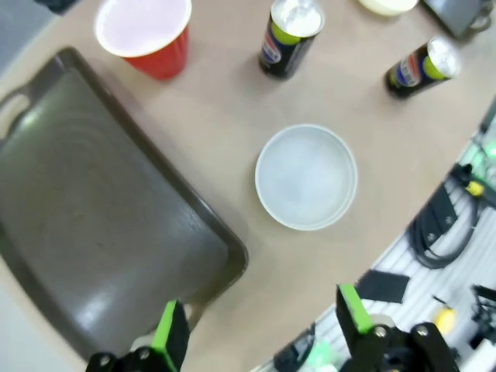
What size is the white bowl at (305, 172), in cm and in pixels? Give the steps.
Actual size ≈ 12.1 cm
Edge pixels: (306, 124), (306, 230)
Size in the image = 230 − 124 = 106 px
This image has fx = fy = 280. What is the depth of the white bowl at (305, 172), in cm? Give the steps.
Depth = focal length × actual size ÷ size in the image = 280 × 12.1 ÷ 106 = 32.0 cm
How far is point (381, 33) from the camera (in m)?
0.353
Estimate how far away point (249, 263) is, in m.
0.337
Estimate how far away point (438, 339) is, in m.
0.072
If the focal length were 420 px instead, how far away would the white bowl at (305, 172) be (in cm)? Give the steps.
Depth = focal length × actual size ÷ size in the image = 420 × 12.1 ÷ 106 = 47.9 cm
